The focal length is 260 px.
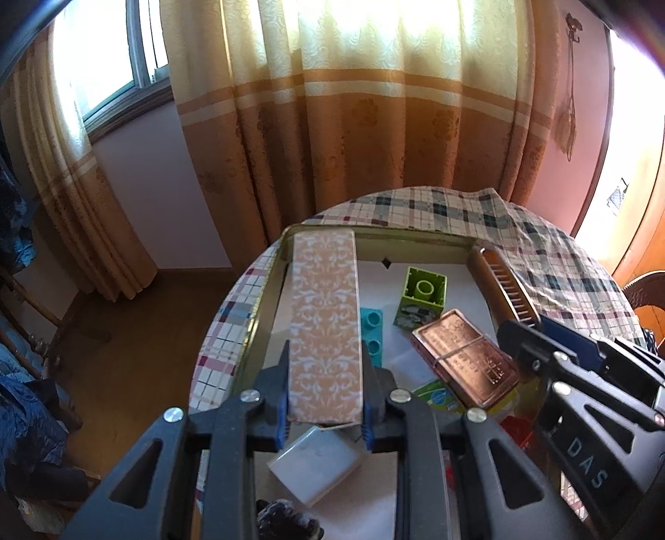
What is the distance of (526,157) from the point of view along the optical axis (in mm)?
424

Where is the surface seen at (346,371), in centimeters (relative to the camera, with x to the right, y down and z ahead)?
(0.7, 2.9, 8.1)

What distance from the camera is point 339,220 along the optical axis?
0.307 metres

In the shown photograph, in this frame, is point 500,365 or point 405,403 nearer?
point 405,403

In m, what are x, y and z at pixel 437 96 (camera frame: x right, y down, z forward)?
(0.252, -0.423, 0.415)

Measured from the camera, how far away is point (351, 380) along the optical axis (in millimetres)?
80

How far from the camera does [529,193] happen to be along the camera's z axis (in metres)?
0.485

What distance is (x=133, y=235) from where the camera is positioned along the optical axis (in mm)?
901

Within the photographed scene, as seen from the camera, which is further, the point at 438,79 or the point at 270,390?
the point at 438,79

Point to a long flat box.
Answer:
(324, 316)

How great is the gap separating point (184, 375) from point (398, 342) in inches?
35.00

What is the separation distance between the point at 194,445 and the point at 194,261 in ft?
3.700

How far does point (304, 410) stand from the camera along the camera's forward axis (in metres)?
0.076

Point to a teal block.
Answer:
(372, 337)

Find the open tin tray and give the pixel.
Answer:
[266,287]

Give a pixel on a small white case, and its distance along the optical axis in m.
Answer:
[316,465], 0.112 m

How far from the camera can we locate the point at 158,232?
3.012ft

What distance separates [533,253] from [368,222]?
0.237 metres

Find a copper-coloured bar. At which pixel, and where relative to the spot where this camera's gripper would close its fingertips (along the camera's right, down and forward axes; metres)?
[466, 357], offset (0.084, 0.009, 0.000)

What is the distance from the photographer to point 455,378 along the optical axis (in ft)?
0.400

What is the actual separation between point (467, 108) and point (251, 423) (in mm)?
718

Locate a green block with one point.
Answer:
(424, 299)

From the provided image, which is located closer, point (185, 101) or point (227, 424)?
point (227, 424)
